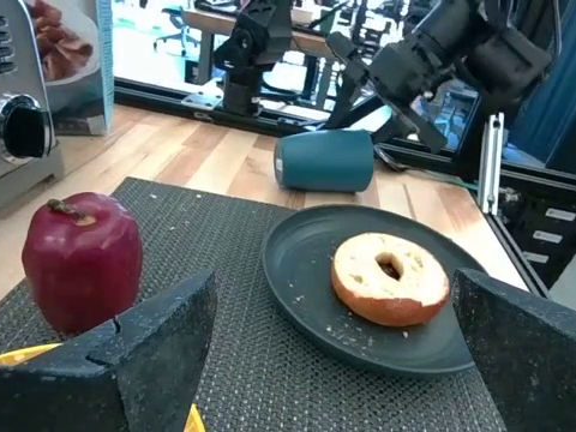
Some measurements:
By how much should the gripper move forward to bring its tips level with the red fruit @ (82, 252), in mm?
87 mm.
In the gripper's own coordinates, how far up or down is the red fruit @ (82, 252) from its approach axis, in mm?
30 mm down.
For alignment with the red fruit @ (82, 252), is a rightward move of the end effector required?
No.
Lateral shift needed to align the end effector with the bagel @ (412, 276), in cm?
7.9 cm to the right.
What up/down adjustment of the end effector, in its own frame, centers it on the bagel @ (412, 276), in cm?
9.4 cm down.
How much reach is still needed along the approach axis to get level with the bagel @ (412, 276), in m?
0.182 m.
